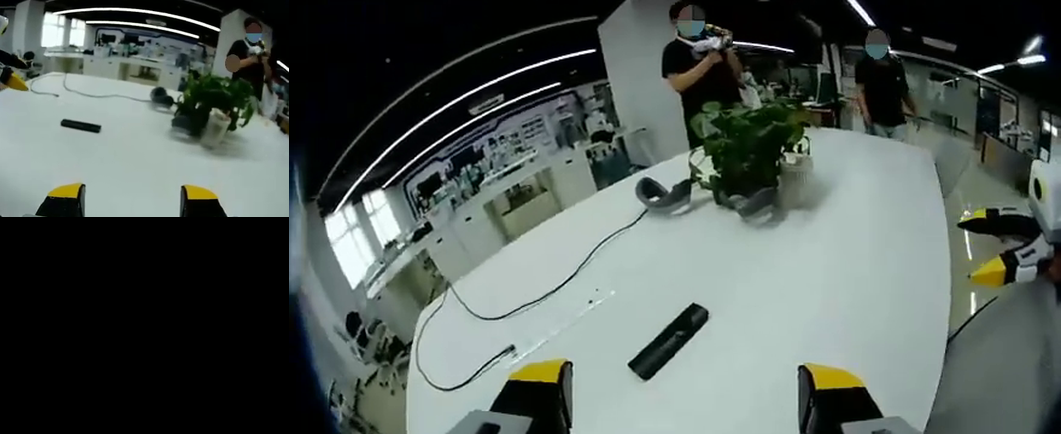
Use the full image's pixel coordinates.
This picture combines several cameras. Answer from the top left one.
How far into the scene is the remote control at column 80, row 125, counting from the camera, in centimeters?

47 cm, roughly.

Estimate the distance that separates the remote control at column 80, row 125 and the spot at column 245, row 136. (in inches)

About 31 in apart.

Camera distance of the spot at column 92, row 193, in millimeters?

It's about 260 mm away.

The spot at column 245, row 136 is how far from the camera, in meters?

Depth: 0.65 m.

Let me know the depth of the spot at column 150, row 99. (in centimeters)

Estimated at 87 cm.

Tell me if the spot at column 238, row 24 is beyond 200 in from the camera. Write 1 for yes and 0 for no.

0

